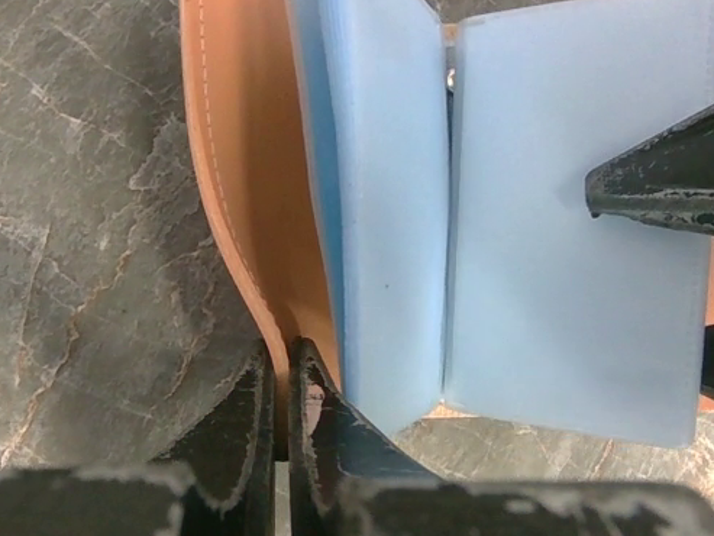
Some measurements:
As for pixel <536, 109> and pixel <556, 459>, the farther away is pixel <556, 459>.
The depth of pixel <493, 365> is 150 millimeters.
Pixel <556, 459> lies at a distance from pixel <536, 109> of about 99 millimeters.
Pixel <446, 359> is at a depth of 153 millimeters.
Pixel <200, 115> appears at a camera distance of 118 millimeters.
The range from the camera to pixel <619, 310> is 140 millimeters.
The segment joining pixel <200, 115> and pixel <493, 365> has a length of 87 millimeters.
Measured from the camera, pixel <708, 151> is 118 millimeters away.
